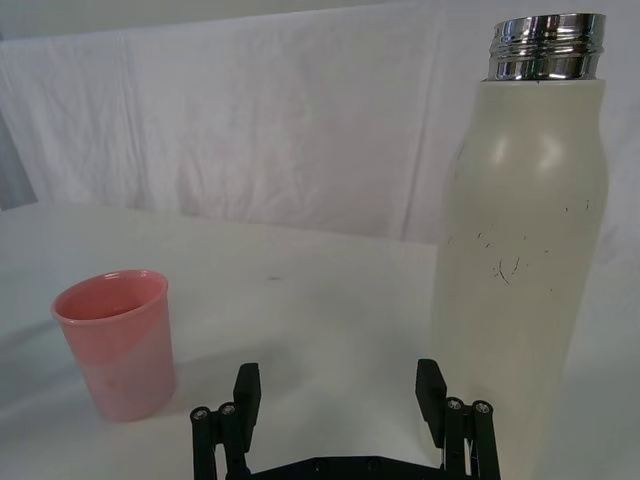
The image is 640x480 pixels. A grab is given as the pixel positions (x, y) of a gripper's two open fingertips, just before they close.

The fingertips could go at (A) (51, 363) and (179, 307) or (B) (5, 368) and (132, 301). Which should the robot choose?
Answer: A

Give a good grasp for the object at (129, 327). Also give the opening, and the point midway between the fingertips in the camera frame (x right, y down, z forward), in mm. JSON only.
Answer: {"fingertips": [[43, 355], [189, 312]], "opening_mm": 89, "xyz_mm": [-134, 57, 261]}

